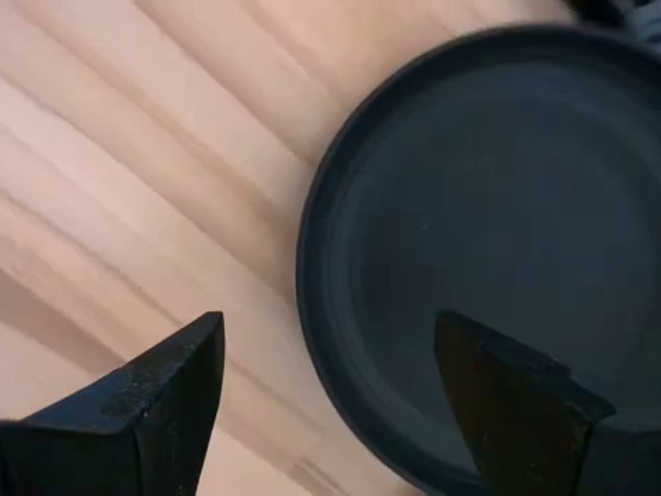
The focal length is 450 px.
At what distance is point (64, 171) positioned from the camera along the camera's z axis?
173mm

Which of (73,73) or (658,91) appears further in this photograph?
(658,91)

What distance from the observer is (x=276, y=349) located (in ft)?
0.657

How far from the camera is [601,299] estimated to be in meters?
0.226

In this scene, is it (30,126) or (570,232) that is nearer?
(30,126)

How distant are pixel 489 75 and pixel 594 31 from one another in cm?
4.5

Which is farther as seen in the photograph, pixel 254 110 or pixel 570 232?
pixel 570 232

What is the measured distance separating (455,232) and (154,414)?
0.552 ft

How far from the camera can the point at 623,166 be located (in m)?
0.225

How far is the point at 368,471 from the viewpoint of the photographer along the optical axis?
21.7 cm

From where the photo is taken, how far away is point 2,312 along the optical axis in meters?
0.171

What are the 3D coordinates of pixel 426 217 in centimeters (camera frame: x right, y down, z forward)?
(4.2, -1.4, 20.2)

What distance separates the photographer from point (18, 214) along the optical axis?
17.0cm

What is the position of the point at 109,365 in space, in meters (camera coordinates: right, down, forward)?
(-0.095, 0.051, 0.183)

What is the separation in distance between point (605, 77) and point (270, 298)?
0.181 meters

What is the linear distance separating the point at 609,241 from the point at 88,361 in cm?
24.6

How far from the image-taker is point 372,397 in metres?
0.203

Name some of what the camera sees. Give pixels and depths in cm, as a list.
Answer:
- dark plate (517, 248): 21.4 cm
